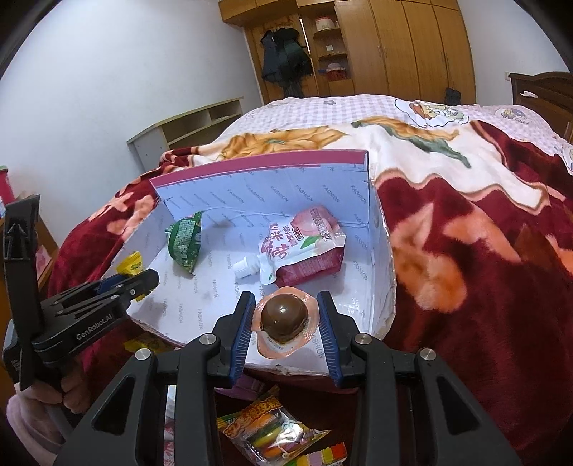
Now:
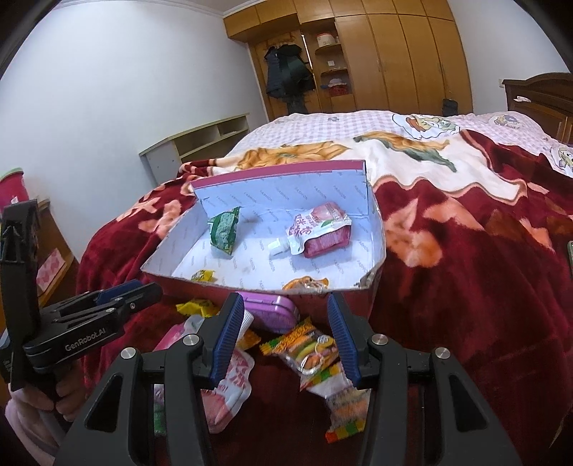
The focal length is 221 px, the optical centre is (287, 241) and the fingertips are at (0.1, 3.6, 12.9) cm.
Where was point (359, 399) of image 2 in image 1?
out of view
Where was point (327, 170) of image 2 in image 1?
[314, 164]
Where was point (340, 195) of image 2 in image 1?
[332, 197]
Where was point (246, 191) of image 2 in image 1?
[212, 191]
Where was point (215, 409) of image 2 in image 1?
out of view
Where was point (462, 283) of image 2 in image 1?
[491, 341]
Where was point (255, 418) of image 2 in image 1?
out of view
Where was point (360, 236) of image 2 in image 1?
[356, 256]
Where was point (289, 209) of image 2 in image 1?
[265, 213]
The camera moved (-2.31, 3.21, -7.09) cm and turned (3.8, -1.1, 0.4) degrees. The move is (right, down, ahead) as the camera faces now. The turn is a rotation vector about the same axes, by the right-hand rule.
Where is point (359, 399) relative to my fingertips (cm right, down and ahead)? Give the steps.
Match in image 1: out of view, so can't triangulate
Depth ≈ 11.0 cm
Right of the camera ≈ 4.6 cm
Down from the camera ≈ 10.2 cm
Offset = (right, down, depth) − fingertips = (4.6, 10.2, 11.0) − (0.1, 3.6, 12.9) = (4.5, 6.6, -1.9) cm
Is that point where the fingertips would close? no
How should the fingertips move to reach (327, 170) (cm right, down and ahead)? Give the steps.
Match in image 1: (314, 164)
Lens distortion: too large to triangulate
Depth ≈ 26.0 cm
Right of the camera ≈ 5.0 cm
Down from the camera ≈ -8.8 cm
Offset = (right, down, depth) − fingertips = (5.0, -8.8, 26.0) − (0.1, 3.6, 12.9) = (4.9, -12.4, 13.1) cm
Is that point where the fingertips would close? no
